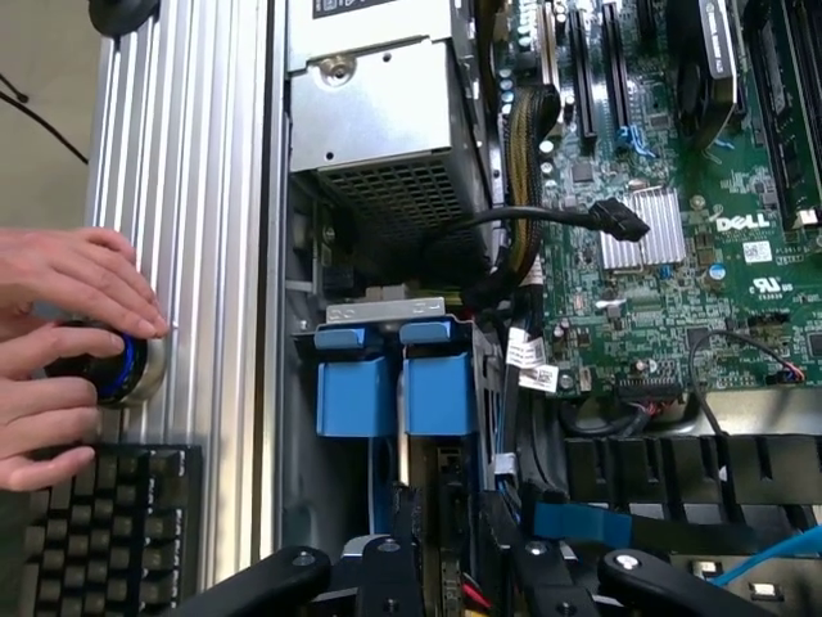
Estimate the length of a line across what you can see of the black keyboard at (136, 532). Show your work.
Actual span: about 12.2 cm
Edge pixels: (27, 529), (198, 534)
Span in pixels = sqrt((198 - 27)^2 + (534 - 529)^2) = 171 px
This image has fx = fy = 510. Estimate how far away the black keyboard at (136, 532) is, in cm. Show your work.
Depth = focal length * actual span / span in pixels = 510 * 12.2 / 171 = 36.4 cm
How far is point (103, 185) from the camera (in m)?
0.443
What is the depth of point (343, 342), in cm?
18.0
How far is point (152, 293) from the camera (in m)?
0.390
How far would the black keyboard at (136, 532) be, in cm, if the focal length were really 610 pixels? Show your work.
Depth = focal length * actual span / span in pixels = 610 * 12.2 / 171 = 43.5 cm
